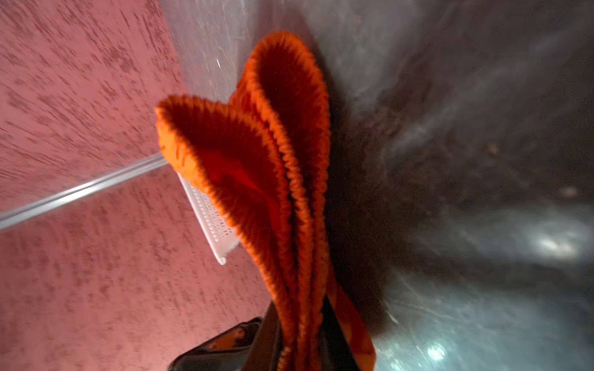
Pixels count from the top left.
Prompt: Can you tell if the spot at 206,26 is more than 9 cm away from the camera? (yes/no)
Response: yes

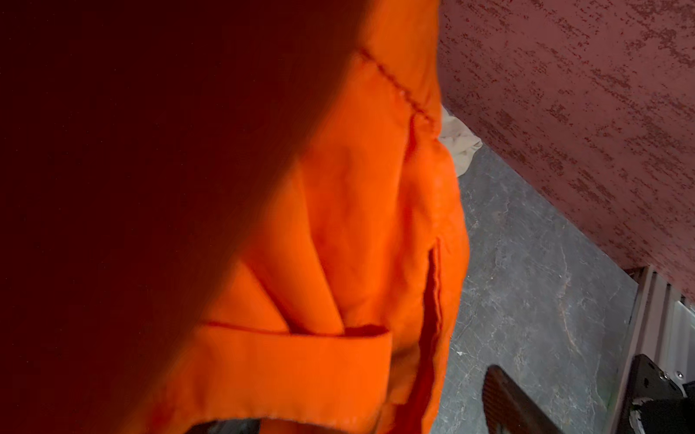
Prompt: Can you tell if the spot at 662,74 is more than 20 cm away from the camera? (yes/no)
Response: yes

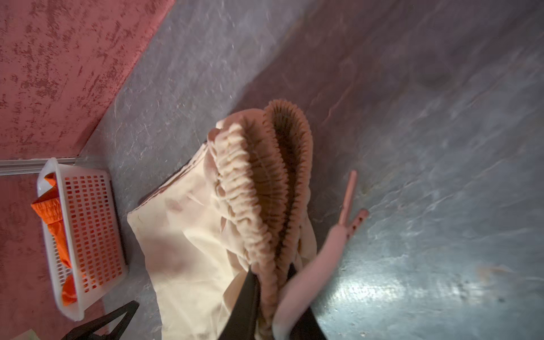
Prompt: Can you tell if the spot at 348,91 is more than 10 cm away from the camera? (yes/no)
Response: yes

